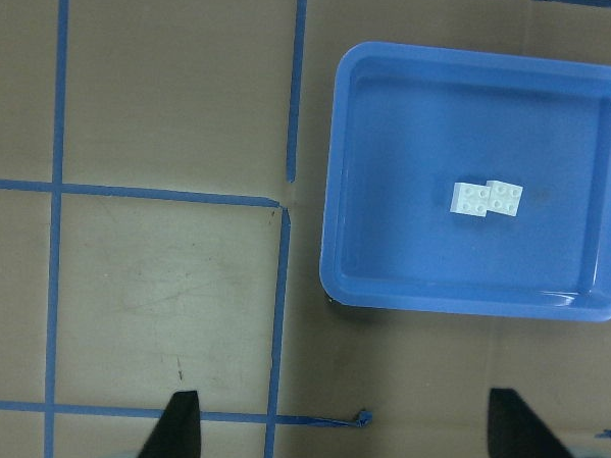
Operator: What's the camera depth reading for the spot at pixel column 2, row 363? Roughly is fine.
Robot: 511mm
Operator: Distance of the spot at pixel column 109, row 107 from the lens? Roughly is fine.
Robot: 491mm
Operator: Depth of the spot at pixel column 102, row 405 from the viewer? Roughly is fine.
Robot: 520mm
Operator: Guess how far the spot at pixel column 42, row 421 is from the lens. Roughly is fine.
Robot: 519mm
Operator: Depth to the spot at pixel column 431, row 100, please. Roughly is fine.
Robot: 502mm
